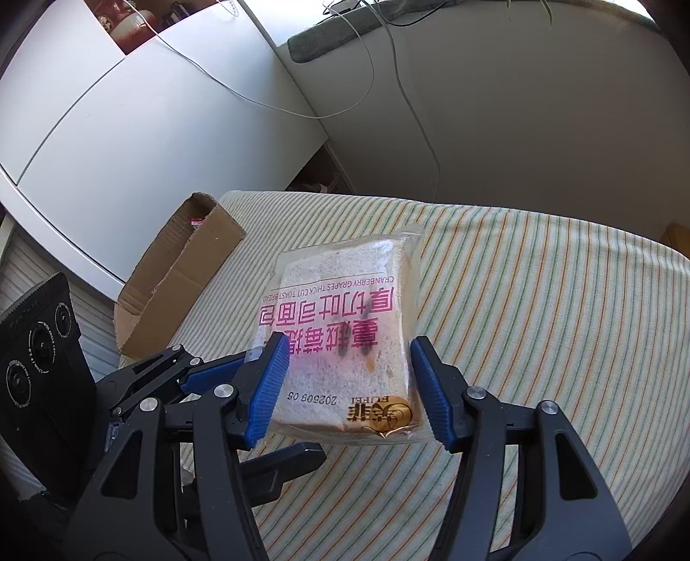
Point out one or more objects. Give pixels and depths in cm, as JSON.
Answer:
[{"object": "open cardboard box", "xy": [181, 276], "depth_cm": 29.5}, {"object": "striped table", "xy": [539, 302], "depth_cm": 14.5}]

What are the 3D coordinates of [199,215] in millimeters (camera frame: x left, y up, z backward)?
(272, 106, -429)

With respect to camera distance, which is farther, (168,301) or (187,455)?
(168,301)

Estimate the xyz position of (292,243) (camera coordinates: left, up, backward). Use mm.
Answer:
(61, 33, -292)

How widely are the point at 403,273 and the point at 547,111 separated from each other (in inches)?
18.50

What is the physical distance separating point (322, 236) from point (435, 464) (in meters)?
0.232

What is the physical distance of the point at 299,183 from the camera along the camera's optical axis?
2.535 feet

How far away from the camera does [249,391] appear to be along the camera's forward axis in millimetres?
76

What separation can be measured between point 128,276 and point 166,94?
366mm

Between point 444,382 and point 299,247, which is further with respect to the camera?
point 299,247

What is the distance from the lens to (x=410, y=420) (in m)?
0.088

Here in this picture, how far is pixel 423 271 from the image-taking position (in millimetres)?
203

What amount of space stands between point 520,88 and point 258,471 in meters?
0.563

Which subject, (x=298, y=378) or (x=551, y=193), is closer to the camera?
(x=298, y=378)

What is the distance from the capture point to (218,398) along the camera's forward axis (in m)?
0.070

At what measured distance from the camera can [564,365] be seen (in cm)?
11.7

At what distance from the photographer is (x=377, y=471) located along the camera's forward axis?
0.137 metres

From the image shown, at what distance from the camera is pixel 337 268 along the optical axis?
13.9cm
